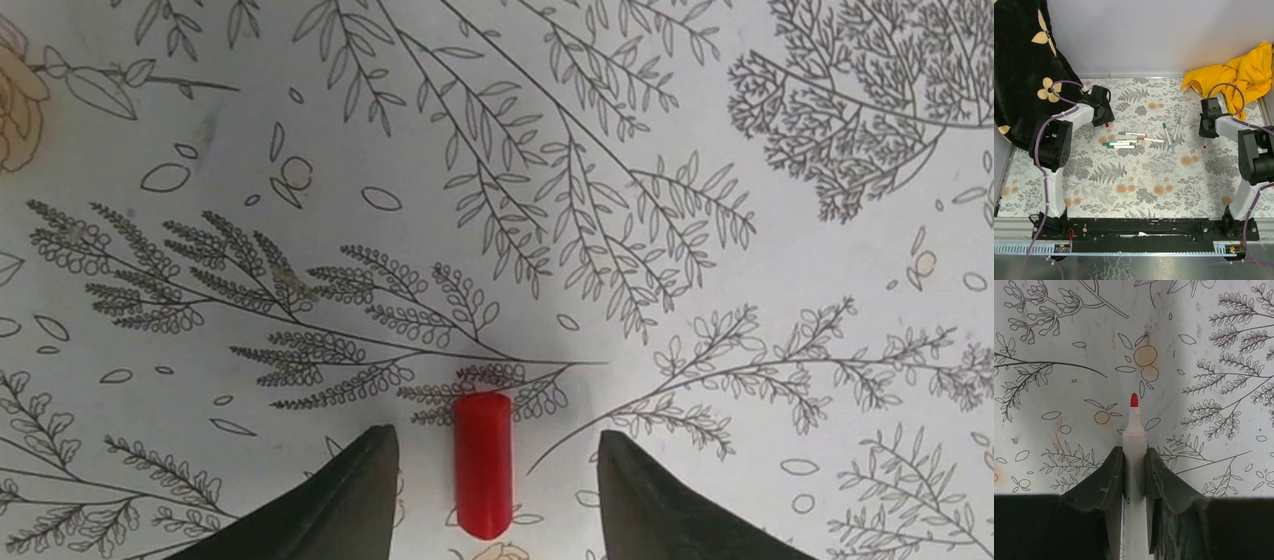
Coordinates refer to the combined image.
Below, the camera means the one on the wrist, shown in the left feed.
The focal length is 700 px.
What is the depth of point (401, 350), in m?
0.147
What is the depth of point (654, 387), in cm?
16.2
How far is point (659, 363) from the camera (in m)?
0.161
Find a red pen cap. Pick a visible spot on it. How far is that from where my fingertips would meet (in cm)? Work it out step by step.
Where the fingertips would meet: pixel (501, 445), depth ≈ 14.9 cm
Red pen cap: pixel (483, 464), depth ≈ 15.2 cm
Forward = object depth − fingertip depth = 15.2 − 14.9 = 0.3 cm
Right of the fingertips ≈ -0.4 cm
Down from the fingertips ≈ 0.5 cm
Distance = √(forward² + right² + down²) = √(0.3² + (-0.4)² + 0.5²) = 0.7 cm
